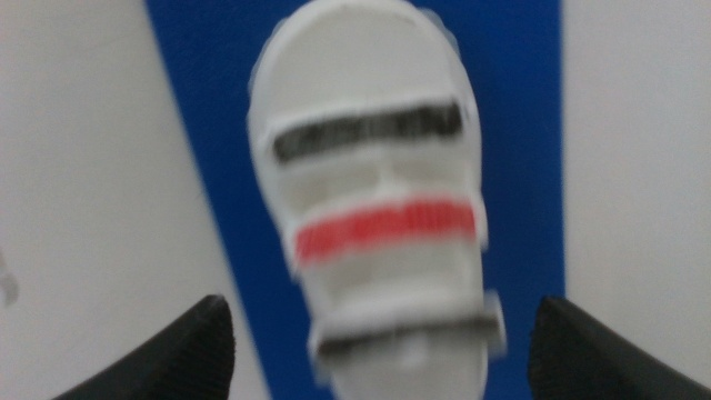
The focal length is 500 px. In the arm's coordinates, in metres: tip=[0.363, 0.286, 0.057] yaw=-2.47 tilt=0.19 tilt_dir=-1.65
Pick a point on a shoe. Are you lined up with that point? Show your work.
Shoe: pixel (372, 222)
Where the gripper would land: (379, 338)
Gap right in the picture ≈ -0.002 m
Gap up in the picture ≈ 0.028 m
Picture right, in the arm's axes = (cos(yaw), sin(yaw)) = (cos(-2.47), sin(-2.47)) = (-0.783, -0.622)
Picture up, in the arm's axes = (-sin(yaw), cos(yaw)) = (0.622, -0.783)
Move = gap right · picture right + gap up · picture up = -0.002 · (-0.783, -0.622) + 0.028 · (0.622, -0.783) = (0.019, -0.021) m
Goal = tip + move = (0.363, 0.286) + (0.019, -0.021) = (0.382, 0.265) m
Distance to move = √(0.019² + (-0.021)²) = 0.028 m
Lined up (within 0.02 m)? 0.028 ≥ 0.02, so no
